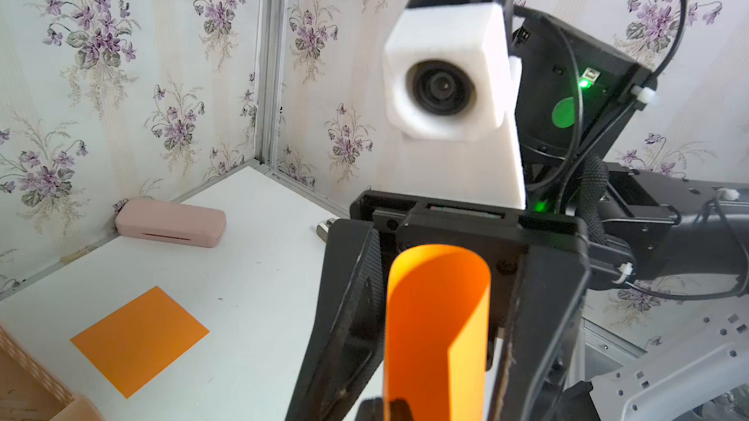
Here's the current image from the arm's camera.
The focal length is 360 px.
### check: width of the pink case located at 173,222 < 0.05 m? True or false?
false

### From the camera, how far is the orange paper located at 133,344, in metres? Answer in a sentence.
The depth at the orange paper located at 133,344 is 0.495 m.

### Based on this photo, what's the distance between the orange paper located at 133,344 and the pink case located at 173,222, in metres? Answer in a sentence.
Between the orange paper located at 133,344 and the pink case located at 173,222, the distance is 0.208 m.

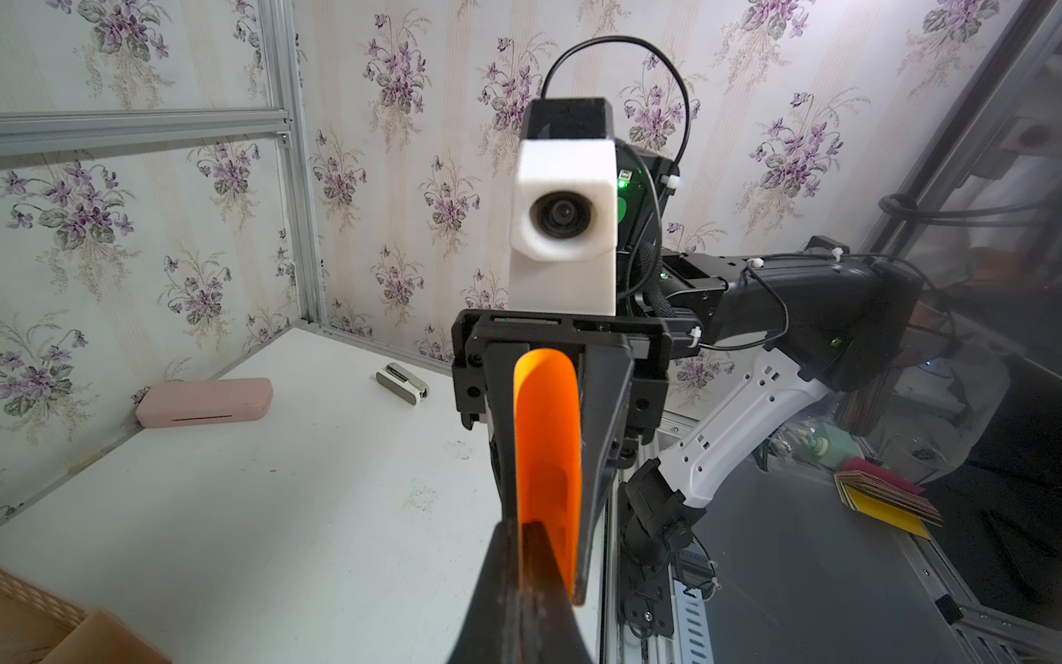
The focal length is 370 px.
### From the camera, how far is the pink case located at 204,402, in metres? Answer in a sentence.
The depth at the pink case located at 204,402 is 0.585 m.

